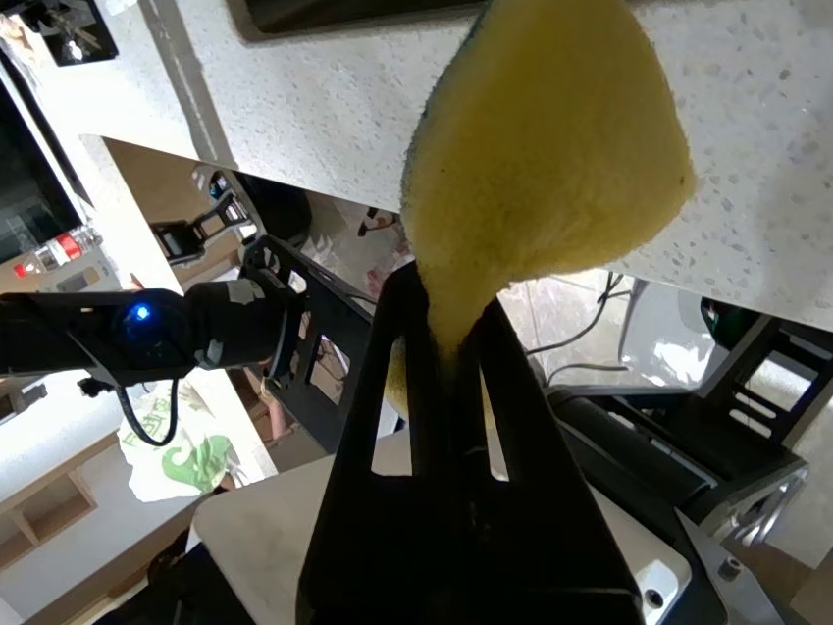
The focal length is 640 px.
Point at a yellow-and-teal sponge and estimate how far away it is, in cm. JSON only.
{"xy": [540, 153], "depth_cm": 10.2}
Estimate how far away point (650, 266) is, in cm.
23.7
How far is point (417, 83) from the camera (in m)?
0.285
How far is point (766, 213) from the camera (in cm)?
19.0
